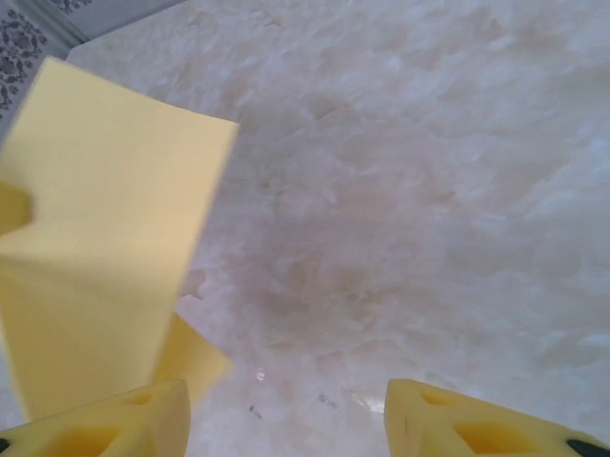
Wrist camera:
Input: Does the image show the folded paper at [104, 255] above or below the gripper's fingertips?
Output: above
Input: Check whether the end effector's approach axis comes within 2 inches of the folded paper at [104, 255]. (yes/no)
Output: no
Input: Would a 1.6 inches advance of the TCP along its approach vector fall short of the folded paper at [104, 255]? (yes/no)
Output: yes
